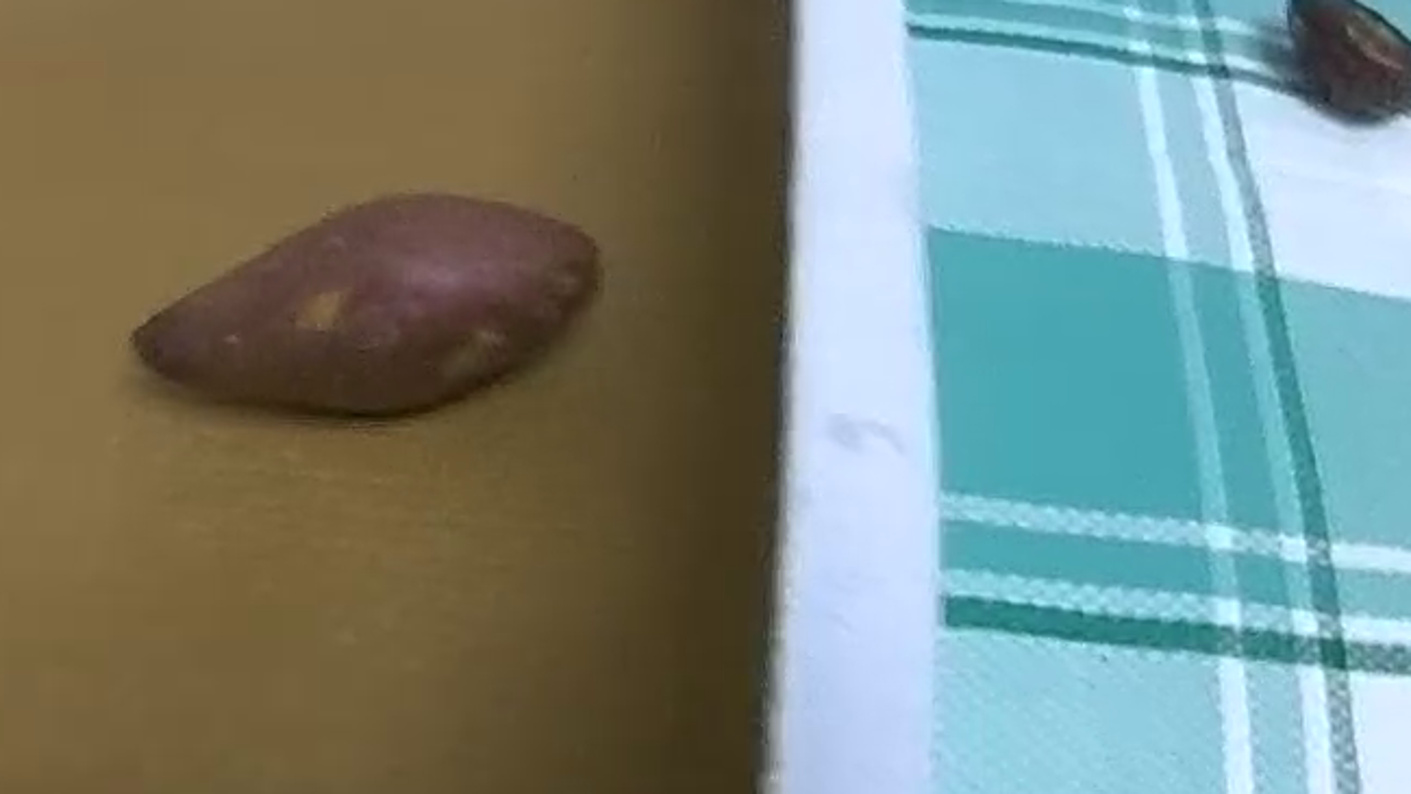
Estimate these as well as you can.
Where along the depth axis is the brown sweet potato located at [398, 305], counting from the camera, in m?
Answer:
Roughly 0.24 meters from the viewpoint.
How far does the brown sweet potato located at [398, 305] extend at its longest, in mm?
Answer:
Best guess, 77 millimeters.
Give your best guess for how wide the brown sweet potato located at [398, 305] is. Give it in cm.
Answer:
I'd say 4 centimeters.
